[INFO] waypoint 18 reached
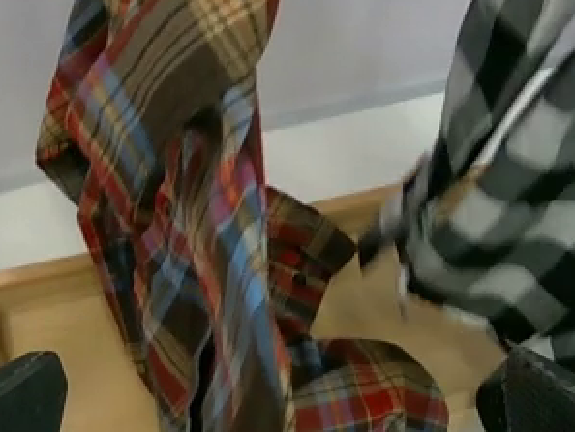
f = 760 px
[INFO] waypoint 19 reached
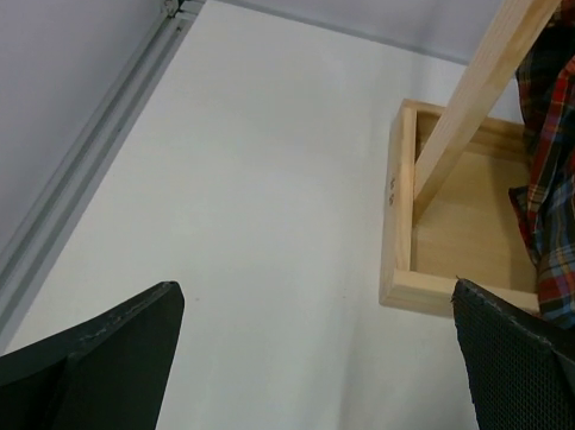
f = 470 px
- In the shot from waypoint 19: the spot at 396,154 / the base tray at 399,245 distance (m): 0.13
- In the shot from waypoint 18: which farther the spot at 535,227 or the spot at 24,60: spot at 24,60
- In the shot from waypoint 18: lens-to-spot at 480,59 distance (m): 0.40
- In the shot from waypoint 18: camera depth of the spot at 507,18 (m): 0.38
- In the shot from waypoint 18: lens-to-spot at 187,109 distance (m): 0.25
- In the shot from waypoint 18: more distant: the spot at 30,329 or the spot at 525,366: spot at 30,329
